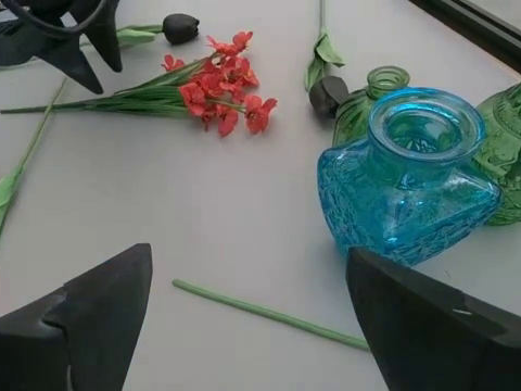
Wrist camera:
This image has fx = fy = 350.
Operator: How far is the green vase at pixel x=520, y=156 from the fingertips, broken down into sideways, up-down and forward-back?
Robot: 160 millimetres right, 7 millimetres up and 98 millimetres forward
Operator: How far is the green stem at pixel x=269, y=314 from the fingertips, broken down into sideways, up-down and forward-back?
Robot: 24 millimetres right, 107 millimetres down and 105 millimetres forward
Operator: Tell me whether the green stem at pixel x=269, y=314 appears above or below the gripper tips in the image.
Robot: below
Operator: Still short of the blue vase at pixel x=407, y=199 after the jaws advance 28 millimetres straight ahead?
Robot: yes
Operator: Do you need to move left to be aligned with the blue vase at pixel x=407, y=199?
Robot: no
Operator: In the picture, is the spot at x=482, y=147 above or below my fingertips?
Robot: above
